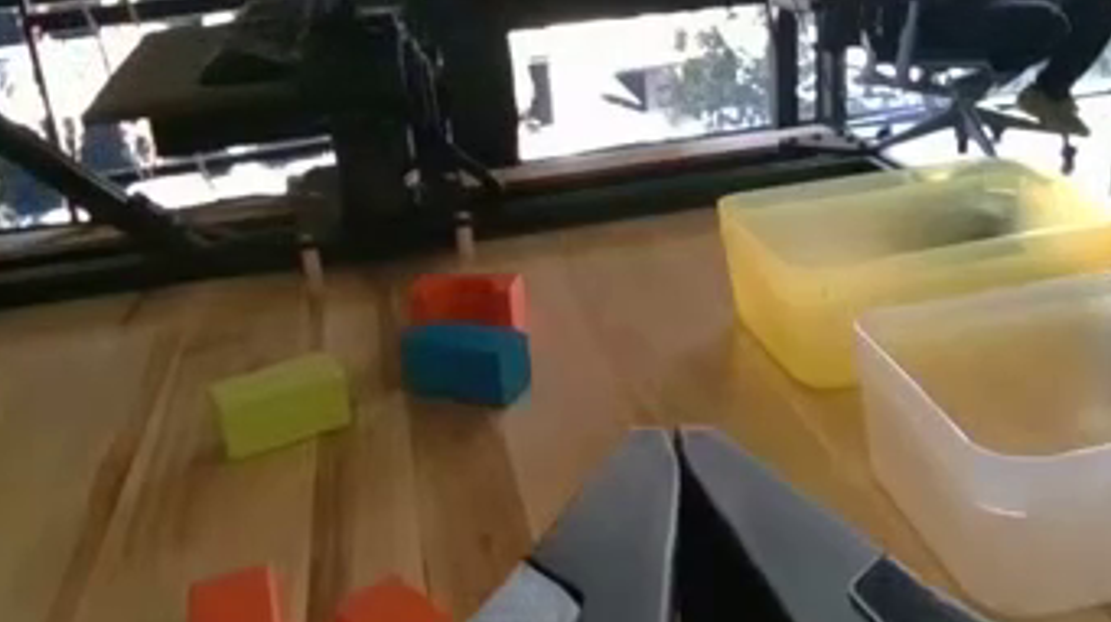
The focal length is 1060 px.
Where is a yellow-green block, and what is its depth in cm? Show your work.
Location: (285, 402)
Endpoints: (218, 422), (346, 386)
Size in the image = sqrt((346 - 218)^2 + (422 - 386)^2) = 133 px
Actual size ≈ 6.2 cm
Depth = focal length * actual size / size in the image = 1060 * 6.2 / 133 = 49.4 cm
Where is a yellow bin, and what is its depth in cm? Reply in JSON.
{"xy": [1001, 206], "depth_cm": 60.1}
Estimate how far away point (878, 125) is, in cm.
293.6
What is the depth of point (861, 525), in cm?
41.5
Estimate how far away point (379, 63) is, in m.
0.694
